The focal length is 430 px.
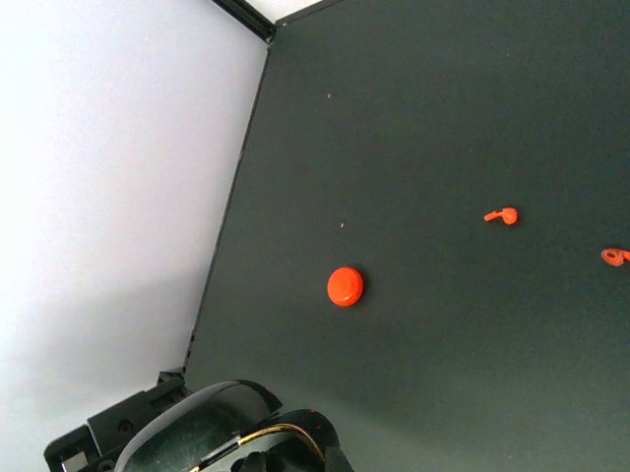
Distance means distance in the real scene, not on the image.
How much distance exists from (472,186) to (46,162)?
59.0cm

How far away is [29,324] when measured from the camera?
605 mm

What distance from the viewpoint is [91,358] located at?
2.227 feet

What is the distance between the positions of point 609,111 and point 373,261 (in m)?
0.280

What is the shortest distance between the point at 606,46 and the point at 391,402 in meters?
0.420

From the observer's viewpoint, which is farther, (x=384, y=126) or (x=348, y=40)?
(x=348, y=40)

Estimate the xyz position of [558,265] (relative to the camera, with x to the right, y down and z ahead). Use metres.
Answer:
(0.224, 0.028, 0.407)

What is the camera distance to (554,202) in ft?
1.392

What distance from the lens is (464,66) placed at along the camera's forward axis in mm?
531

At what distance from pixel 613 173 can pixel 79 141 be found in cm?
68.6

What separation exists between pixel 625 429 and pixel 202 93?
2.514 ft

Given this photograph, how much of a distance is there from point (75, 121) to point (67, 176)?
87 millimetres

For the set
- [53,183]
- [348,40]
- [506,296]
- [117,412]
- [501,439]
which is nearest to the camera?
[117,412]

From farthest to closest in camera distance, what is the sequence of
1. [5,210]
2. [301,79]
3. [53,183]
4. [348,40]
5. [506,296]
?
[301,79]
[348,40]
[53,183]
[5,210]
[506,296]

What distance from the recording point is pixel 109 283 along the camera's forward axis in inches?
27.24

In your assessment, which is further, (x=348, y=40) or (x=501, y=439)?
(x=348, y=40)

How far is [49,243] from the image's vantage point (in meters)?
0.618

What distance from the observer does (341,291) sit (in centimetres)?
53.5

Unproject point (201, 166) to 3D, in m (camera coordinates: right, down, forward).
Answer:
(-0.220, -0.134, 0.808)

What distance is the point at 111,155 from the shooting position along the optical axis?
0.678 metres

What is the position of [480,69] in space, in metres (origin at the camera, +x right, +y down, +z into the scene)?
(0.195, -0.197, 0.515)

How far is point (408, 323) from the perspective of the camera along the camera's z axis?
0.487 metres

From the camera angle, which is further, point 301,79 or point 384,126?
point 301,79
